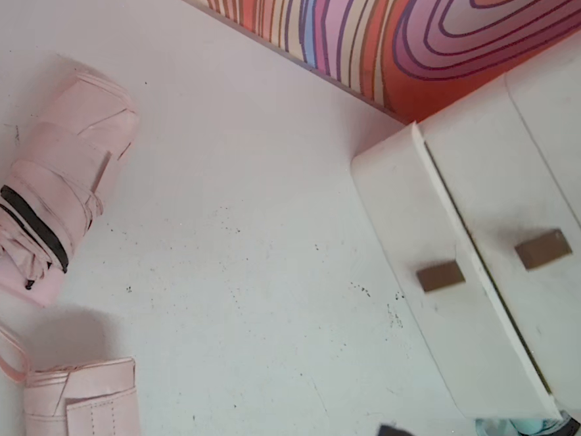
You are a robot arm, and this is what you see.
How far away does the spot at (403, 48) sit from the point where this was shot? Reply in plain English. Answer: The depth of the spot at (403, 48) is 57.0 cm.
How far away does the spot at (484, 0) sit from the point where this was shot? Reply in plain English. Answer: The depth of the spot at (484, 0) is 52.9 cm.
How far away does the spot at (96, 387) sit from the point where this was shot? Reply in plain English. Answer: The depth of the spot at (96, 387) is 22.5 cm.
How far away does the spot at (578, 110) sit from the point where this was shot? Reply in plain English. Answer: The depth of the spot at (578, 110) is 38.5 cm.
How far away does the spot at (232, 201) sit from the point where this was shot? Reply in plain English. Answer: The depth of the spot at (232, 201) is 39.4 cm.
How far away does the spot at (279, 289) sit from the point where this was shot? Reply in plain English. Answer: The depth of the spot at (279, 289) is 39.8 cm.
